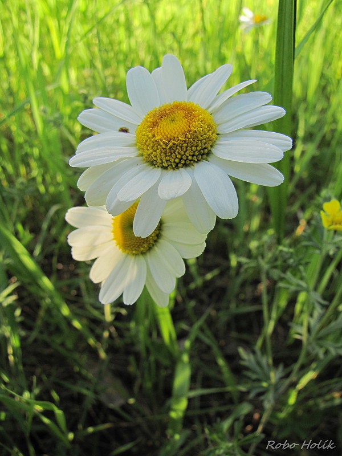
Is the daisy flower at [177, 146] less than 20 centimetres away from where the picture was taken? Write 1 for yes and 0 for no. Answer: 1
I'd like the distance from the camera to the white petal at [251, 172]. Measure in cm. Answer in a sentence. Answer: The estimated depth of the white petal at [251, 172] from the camera is 10 centimetres.
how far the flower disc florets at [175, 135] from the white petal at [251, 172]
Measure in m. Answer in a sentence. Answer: The Euclidean distance from the flower disc florets at [175, 135] to the white petal at [251, 172] measures 0.02 metres.
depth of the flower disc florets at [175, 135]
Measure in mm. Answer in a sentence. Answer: The range from the camera to the flower disc florets at [175, 135] is 108 millimetres.
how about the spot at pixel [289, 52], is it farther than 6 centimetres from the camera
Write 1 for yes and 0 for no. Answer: 1
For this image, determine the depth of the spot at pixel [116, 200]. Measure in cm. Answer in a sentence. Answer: The spot at pixel [116, 200] lies at roughly 10 centimetres from the camera.
